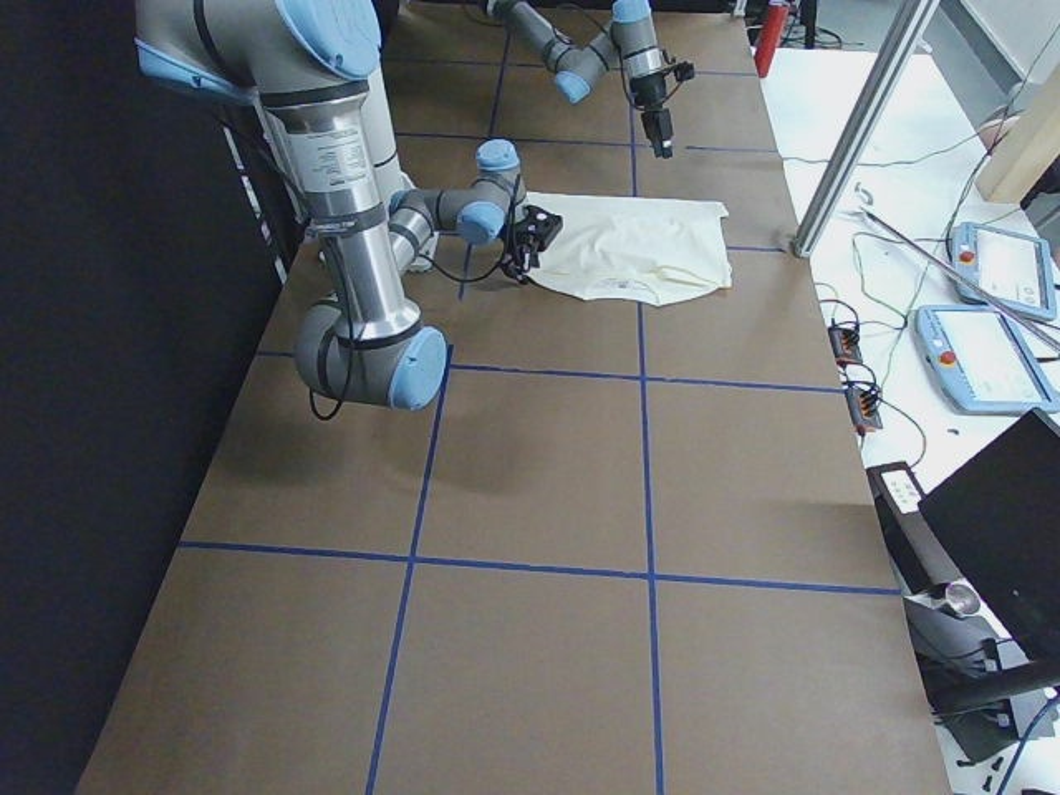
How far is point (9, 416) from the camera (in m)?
0.729
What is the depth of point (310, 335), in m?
0.858
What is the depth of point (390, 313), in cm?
78.7
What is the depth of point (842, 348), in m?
1.371
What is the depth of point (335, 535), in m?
1.044
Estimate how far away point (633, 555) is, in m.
1.026
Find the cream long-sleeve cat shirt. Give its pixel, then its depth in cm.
(651, 250), 144.9 cm
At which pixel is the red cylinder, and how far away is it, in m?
(774, 25), 1.959 m
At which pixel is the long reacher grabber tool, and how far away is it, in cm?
(1016, 315), 142.4 cm
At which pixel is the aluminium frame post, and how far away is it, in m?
(888, 72), 1.071 m
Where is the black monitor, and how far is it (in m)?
(999, 512), 0.861 m
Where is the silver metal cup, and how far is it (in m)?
(961, 598), 1.062 m
